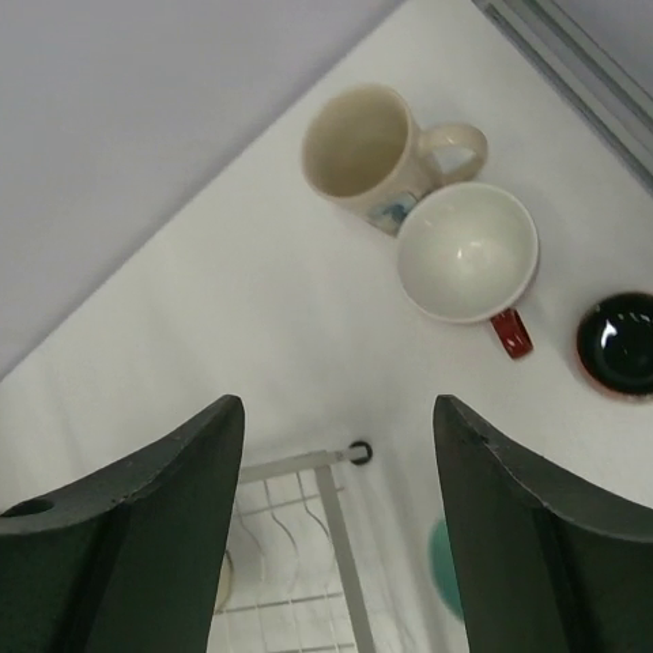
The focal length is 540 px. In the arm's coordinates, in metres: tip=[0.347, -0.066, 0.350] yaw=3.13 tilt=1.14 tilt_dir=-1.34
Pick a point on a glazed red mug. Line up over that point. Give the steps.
Glazed red mug: at (467, 264)
Where the gripper would land: (529, 428)
Gap right in the image ≈ -0.044 m
Gap up in the image ≈ 0.146 m
Image right, in the arm's axes = (cos(yaw), sin(yaw)) = (cos(3.13), sin(3.13)) = (-1.000, 0.012)
Image up, in the arm's axes = (-sin(yaw), cos(yaw)) = (-0.012, -1.000)
Move = gap right × image right + gap up × image up = -0.044 × (-1.000, 0.012) + 0.146 × (-0.012, -1.000) = (0.042, -0.147) m
New position = tip + move = (0.347, -0.066) + (0.042, -0.147) = (0.389, -0.213) m
Length of the move = √(0.042² + (-0.147)²) = 0.153 m
Already lined up (within 0.02 m)? 0.153 ≥ 0.02, so no
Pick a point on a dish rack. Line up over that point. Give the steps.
Dish rack: at (294, 601)
Where the gripper would land: (529, 428)
Gap right in the image ≈ -0.228 m
Gap up in the image ≈ -0.164 m
Image right, in the arm's axes = (cos(yaw), sin(yaw)) = (cos(3.13), sin(3.13)) = (-1.000, 0.012)
Image up, in the arm's axes = (-sin(yaw), cos(yaw)) = (-0.012, -1.000)
Move = gap right × image right + gap up × image up = -0.228 × (-1.000, 0.012) + (-0.164) × (-0.012, -1.000) = (0.230, 0.161) m
New position = tip + move = (0.347, -0.066) + (0.230, 0.161) = (0.577, 0.095) m
Length of the move = √(0.230² + 0.161²) = 0.281 m
Already lined up (within 0.02 m)? 0.281 ≥ 0.02, so no
